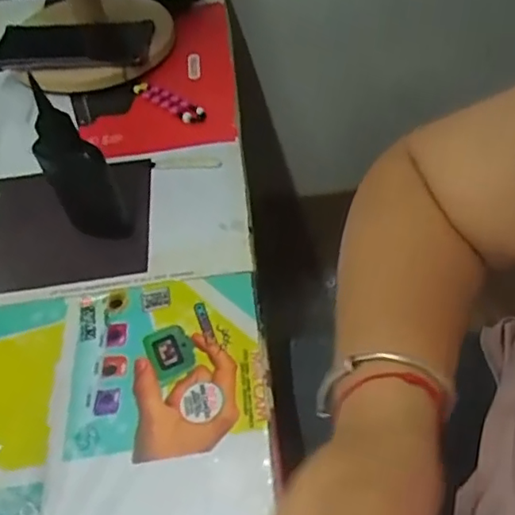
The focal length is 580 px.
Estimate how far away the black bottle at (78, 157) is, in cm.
45.1
